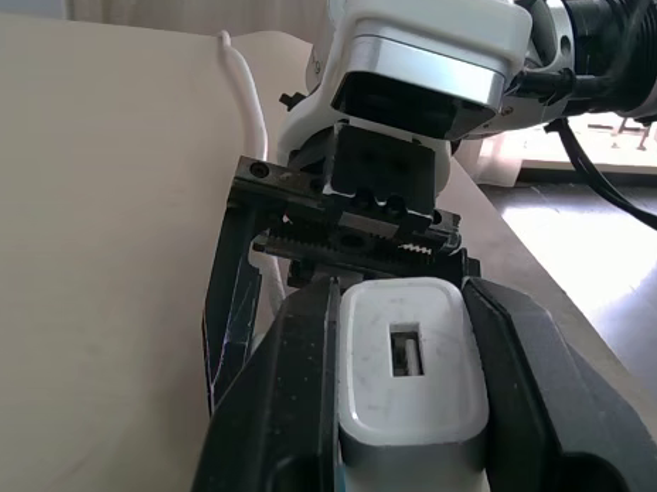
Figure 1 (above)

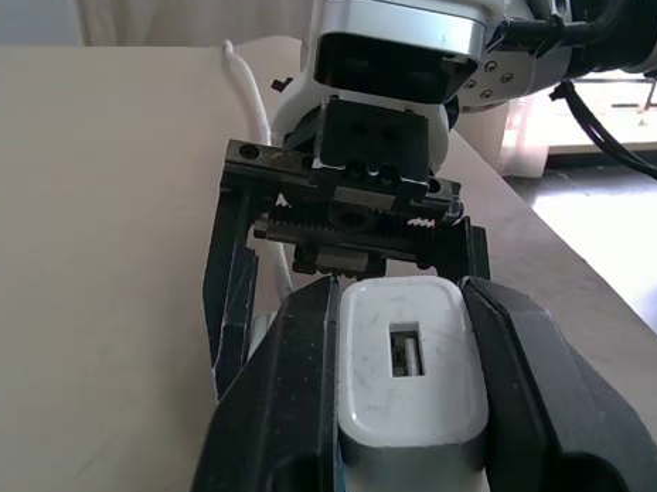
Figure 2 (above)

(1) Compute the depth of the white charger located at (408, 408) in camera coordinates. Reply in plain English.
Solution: Depth: 7.6 centimeters.
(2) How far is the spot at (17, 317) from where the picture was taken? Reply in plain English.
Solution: Approximately 22.8 centimeters.
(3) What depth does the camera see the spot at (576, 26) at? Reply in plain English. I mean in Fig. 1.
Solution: Looks like 24.9 centimeters.
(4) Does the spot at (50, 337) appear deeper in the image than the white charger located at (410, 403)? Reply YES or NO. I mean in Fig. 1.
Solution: YES
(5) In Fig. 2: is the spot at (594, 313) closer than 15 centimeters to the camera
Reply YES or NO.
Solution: NO
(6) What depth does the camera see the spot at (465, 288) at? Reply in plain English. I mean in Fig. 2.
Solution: Somewhere near 9.6 centimeters.
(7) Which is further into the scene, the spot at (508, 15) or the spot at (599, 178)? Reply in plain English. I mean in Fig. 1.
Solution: The spot at (599, 178), it's more distant.
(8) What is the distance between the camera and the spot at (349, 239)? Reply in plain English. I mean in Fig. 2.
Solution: It's roughly 19.3 centimeters from the lens.
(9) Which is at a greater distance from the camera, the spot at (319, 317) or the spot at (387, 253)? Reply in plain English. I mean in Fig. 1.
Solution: My answer is the spot at (387, 253).
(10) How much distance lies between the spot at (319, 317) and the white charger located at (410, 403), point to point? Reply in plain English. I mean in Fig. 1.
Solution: About 1.8 centimeters, straight-line.
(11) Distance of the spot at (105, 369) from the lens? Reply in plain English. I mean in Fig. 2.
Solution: It's about 20.5 centimeters away.
